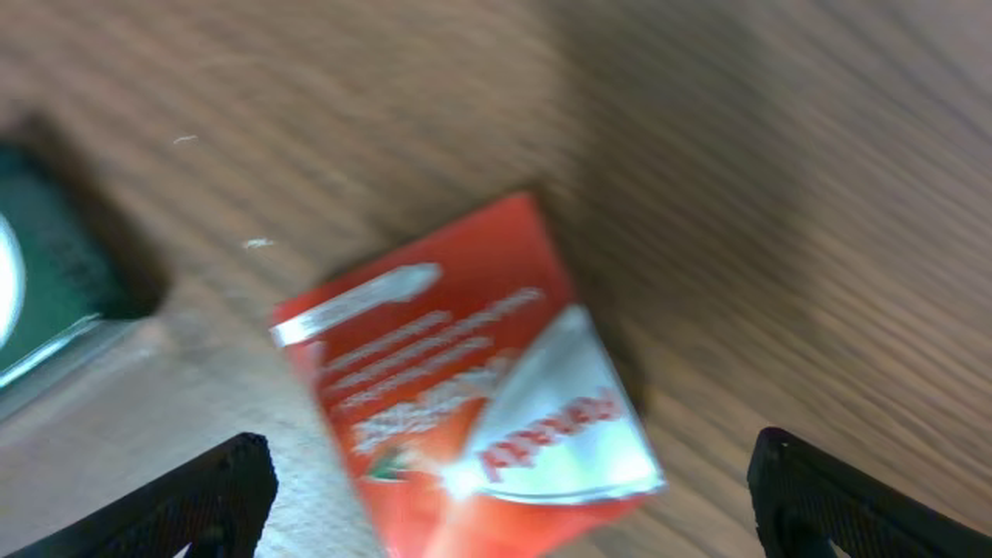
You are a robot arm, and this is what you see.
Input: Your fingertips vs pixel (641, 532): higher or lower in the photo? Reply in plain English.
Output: In the photo, the fingertips appear higher than pixel (641, 532).
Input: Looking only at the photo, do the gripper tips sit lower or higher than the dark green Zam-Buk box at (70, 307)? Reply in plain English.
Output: In the photo, the gripper tips appear lower than the dark green Zam-Buk box at (70, 307).
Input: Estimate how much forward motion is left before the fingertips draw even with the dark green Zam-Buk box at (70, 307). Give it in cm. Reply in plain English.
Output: Measured along the approach axis, the fingertips are short of the dark green Zam-Buk box at (70, 307) by 3.9 centimetres.
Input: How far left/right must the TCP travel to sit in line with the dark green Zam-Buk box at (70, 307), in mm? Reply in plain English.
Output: The sideways correction needed to align the end effector with the dark green Zam-Buk box at (70, 307) is 108 millimetres to the left.
